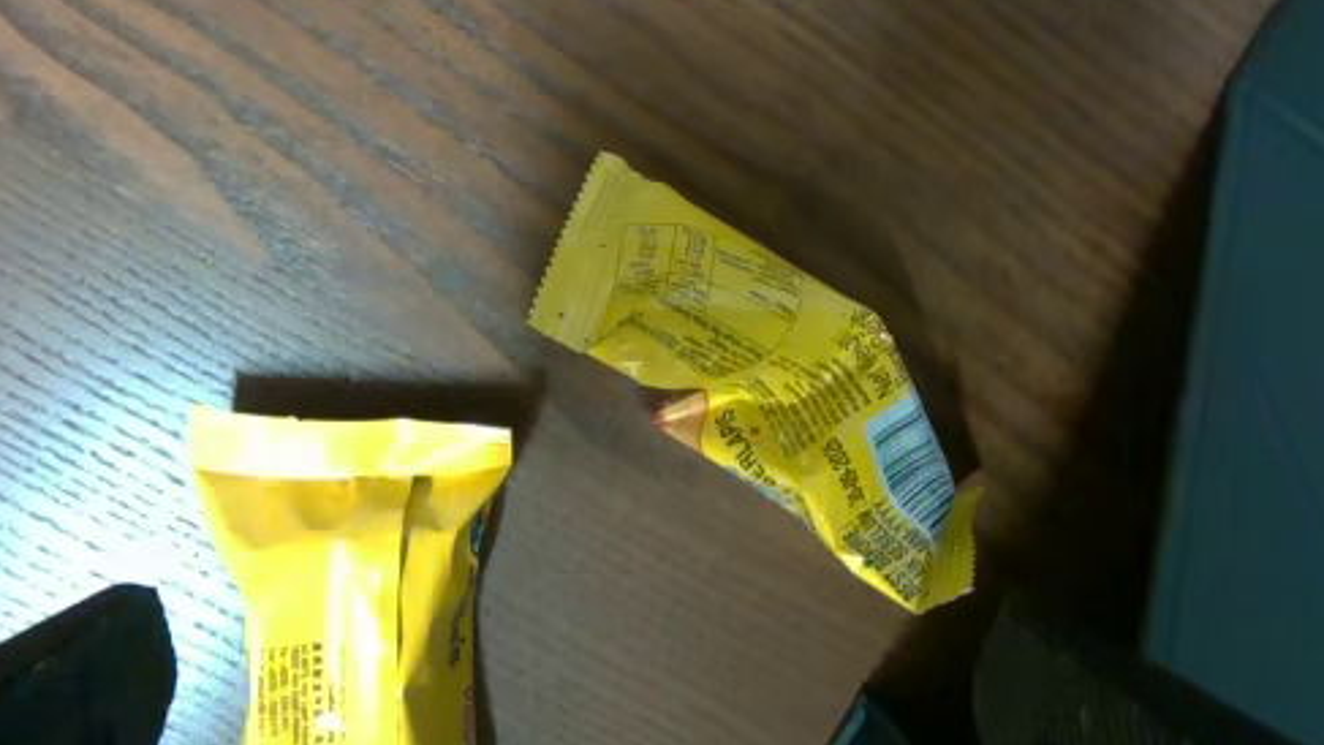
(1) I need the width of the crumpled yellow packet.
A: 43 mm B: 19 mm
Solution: A
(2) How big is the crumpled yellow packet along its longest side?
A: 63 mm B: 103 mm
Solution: B
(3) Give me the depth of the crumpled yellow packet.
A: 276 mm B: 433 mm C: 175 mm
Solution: C
